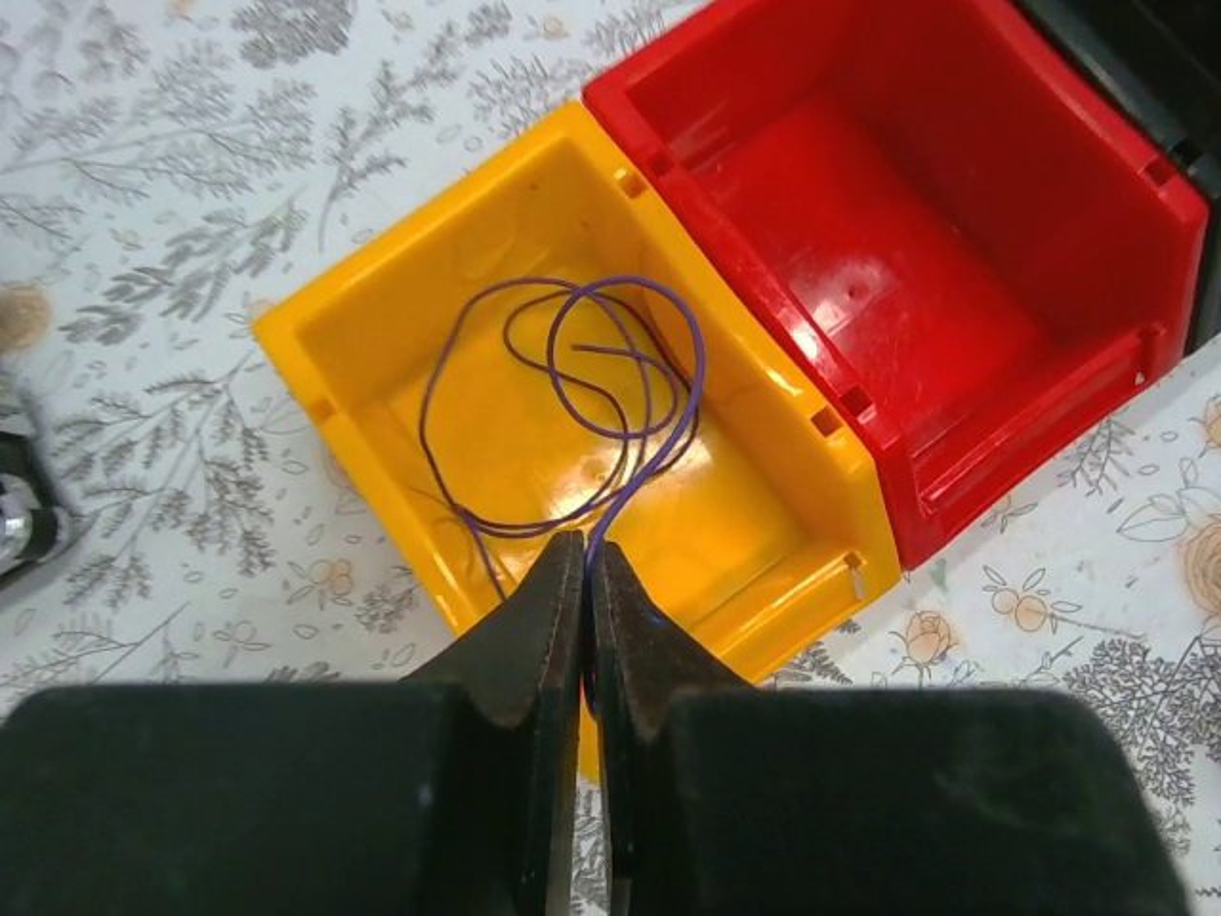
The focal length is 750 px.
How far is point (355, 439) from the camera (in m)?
0.210
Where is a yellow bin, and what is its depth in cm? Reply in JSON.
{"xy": [760, 542], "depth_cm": 27.5}
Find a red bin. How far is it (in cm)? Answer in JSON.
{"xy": [947, 228], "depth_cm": 29.0}
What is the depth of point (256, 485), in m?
0.290
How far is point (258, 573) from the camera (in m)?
0.286
